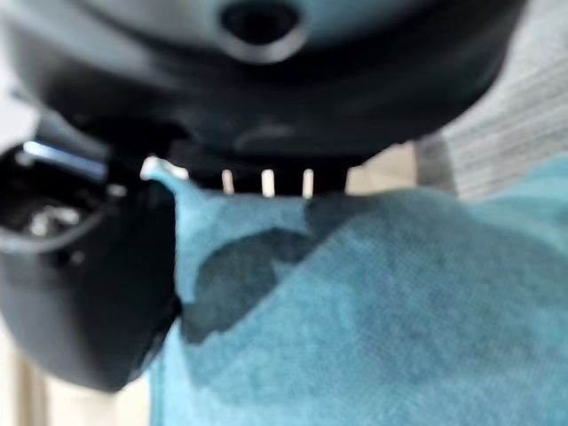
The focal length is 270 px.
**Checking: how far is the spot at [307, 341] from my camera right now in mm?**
Approximately 87 mm.

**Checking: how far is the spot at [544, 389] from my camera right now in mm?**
I'd say 78 mm.

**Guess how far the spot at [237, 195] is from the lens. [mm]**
Approximately 96 mm.

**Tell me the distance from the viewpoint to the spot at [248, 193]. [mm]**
It's about 99 mm away.

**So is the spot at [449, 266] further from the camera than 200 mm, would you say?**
No

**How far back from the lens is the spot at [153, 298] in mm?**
The spot at [153, 298] sits about 77 mm away.

